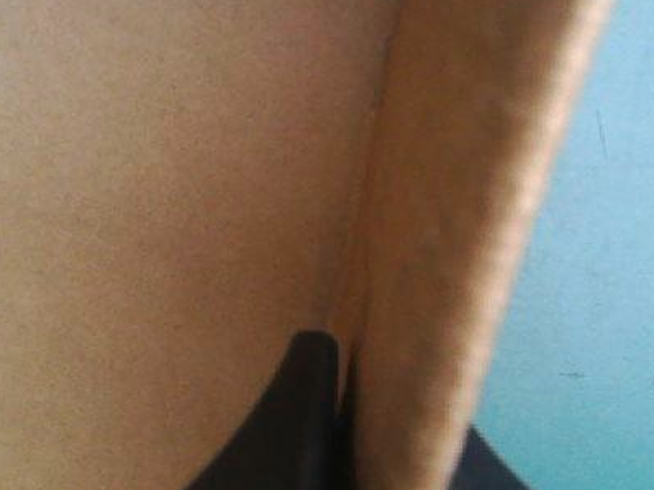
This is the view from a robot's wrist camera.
How much depth separates the point at (264, 467) from the point at (595, 199), in cm? Just the number.
Answer:
11.7
How much depth separates the point at (474, 487) from the point at (592, 222), in cm? Just the number.
Answer:
12.2
I want to know how far the point at (540, 243) is from the camera. In cm, please. Just the number.
Answer:
20.5
Checking: how far is the point at (558, 197) from my camera right now, in cm? Just the number.
Answer:
20.2
